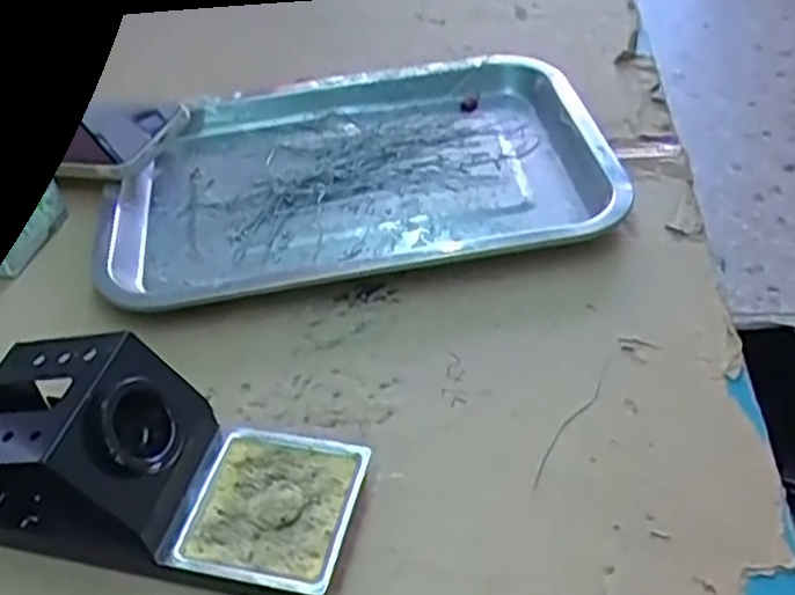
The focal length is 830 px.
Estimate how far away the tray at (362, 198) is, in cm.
53.1
